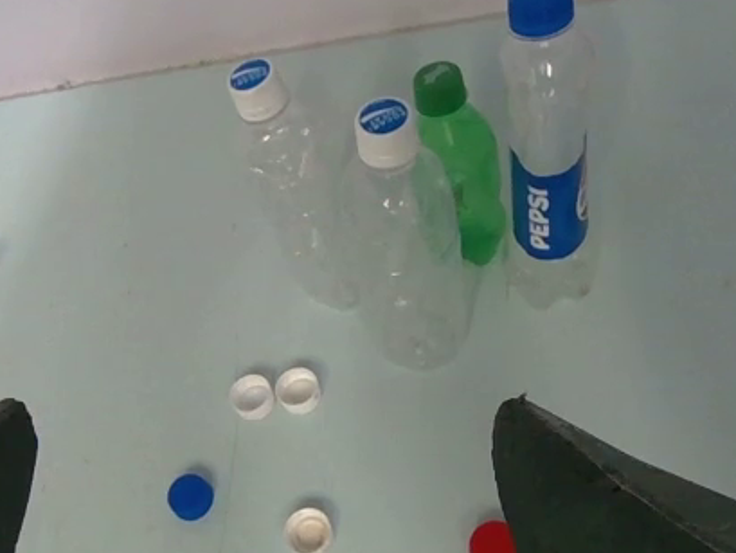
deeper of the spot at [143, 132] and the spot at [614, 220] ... spot at [143, 132]
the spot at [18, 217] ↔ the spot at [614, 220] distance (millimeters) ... 549
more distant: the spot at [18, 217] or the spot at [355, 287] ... spot at [18, 217]
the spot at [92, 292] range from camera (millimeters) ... 656
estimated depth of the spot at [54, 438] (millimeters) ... 569
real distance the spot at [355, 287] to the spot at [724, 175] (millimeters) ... 276
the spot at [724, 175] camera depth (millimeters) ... 598
